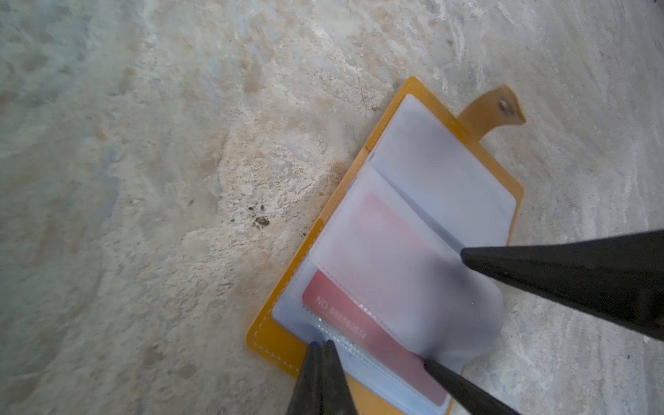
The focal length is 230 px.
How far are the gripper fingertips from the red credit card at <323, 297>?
approximately 2 centimeters
